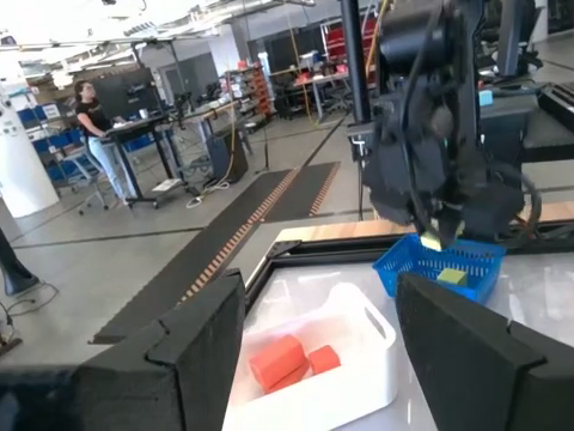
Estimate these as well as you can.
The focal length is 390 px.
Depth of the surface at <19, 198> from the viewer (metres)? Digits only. 4.6
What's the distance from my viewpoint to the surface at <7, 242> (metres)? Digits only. 3.0
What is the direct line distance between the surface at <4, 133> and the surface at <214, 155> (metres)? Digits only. 2.4
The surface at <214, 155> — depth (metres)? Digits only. 4.3
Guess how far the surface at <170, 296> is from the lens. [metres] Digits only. 2.4
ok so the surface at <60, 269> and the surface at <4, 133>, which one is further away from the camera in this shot surface at <4, 133>
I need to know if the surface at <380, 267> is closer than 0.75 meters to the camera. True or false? True
